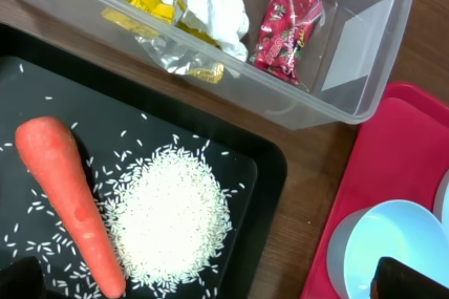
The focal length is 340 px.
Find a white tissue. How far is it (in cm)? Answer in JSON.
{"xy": [214, 15], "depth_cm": 28.6}
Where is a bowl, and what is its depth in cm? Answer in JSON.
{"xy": [391, 230], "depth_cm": 34.5}
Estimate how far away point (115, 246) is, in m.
0.282
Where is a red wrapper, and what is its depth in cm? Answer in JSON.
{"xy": [293, 13], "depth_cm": 31.9}
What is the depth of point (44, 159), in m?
0.245
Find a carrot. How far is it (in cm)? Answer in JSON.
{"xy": [44, 137], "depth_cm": 24.4}
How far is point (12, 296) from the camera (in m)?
0.080
